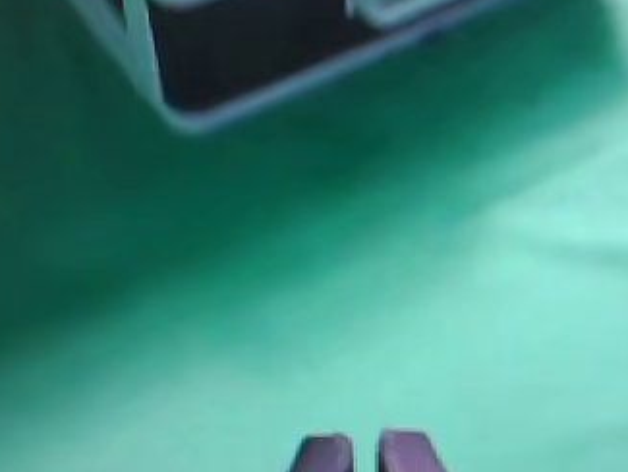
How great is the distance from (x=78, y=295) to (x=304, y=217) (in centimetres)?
13.1

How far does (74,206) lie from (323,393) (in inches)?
7.19

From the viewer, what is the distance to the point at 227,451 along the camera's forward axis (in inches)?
17.88

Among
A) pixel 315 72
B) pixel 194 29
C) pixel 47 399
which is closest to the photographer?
pixel 47 399

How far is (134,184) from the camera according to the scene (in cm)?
55.3

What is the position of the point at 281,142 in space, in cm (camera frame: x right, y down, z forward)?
(-2.0, -5.7, 57.8)

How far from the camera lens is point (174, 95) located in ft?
1.87

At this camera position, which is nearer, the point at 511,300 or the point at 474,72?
the point at 511,300

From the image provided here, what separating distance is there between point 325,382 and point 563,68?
28.3 centimetres

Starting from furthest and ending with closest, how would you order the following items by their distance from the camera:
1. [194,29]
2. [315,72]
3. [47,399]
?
[315,72] → [194,29] → [47,399]

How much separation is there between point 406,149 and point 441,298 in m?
0.11

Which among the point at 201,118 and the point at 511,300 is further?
the point at 201,118

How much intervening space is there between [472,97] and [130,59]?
0.21 m

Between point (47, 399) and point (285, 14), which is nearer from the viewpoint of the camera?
point (47, 399)

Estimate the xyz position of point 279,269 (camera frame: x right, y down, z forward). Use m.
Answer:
(-0.019, 0.019, 0.520)

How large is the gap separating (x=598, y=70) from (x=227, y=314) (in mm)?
303

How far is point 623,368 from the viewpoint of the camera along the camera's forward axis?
0.49 m

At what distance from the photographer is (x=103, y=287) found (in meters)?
0.51

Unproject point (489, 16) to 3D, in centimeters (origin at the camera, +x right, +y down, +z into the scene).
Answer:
(12.1, -15.1, 65.4)

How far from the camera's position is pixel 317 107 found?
0.60m

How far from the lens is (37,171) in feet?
1.83

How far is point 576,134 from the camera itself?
588 millimetres

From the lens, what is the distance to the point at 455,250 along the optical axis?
1.742 feet
